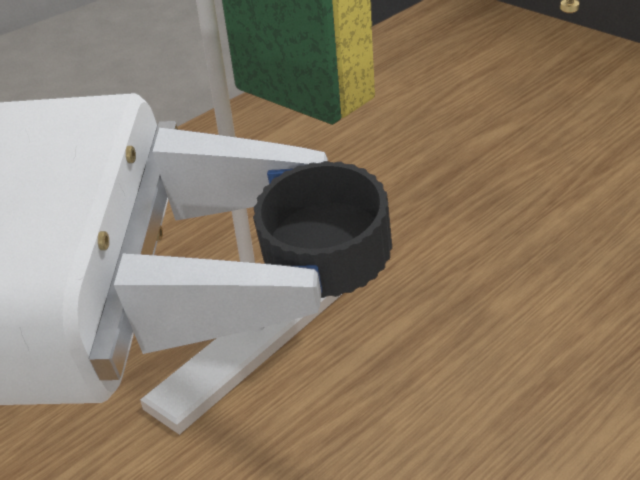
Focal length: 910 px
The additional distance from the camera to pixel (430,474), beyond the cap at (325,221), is twenty centimetres.
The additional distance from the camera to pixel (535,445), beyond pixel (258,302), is twenty-four centimetres.
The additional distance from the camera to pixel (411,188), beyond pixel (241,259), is sixteen centimetres.
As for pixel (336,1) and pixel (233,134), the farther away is pixel (233,134).
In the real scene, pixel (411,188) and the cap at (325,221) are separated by forty-one centimetres, point to point.
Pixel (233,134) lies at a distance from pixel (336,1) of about eleven centimetres.
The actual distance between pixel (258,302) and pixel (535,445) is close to twenty-nine centimetres.
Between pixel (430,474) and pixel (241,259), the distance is fifteen centimetres.
